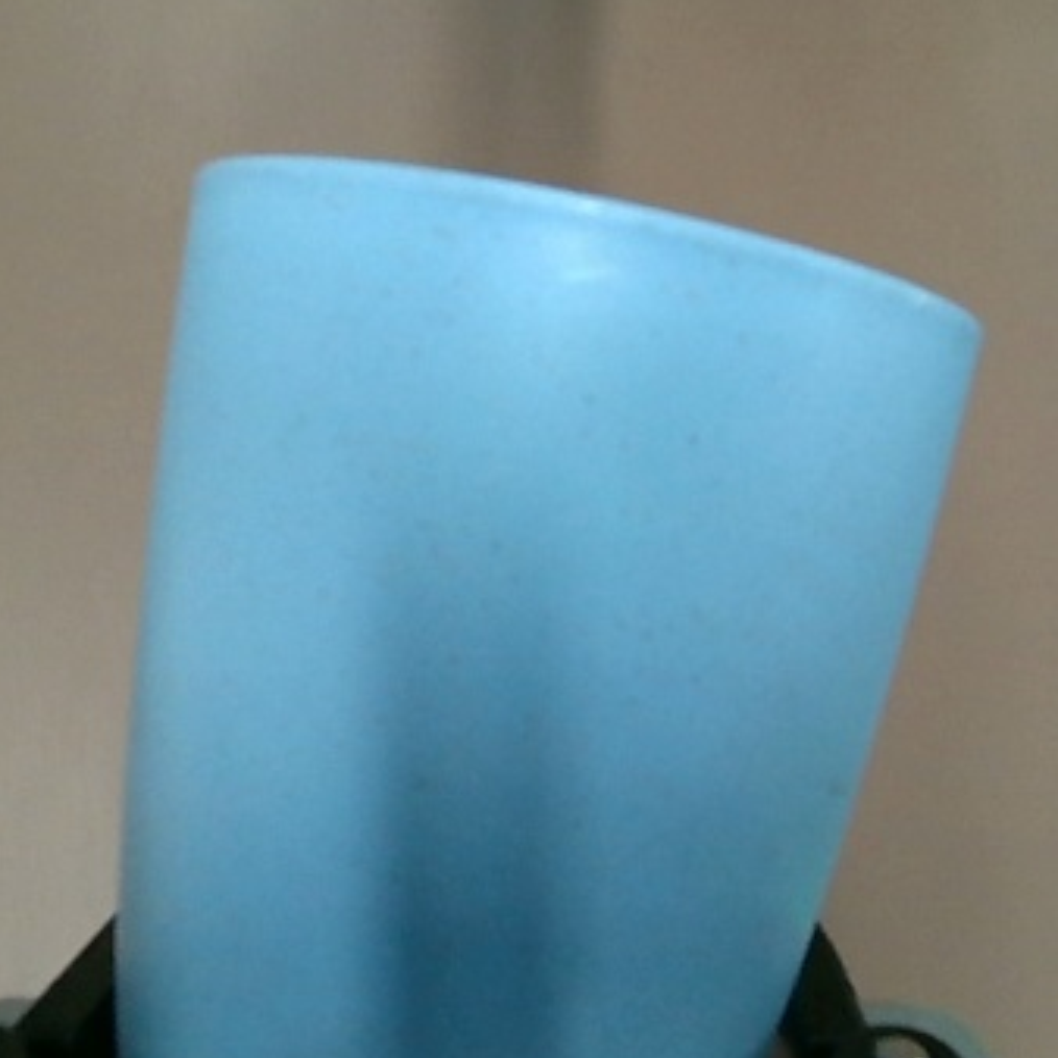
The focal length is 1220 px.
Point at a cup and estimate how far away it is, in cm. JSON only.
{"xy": [539, 696], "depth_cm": 8.4}
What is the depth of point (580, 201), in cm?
7.8
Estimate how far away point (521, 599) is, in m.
0.08
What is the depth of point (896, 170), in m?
0.66
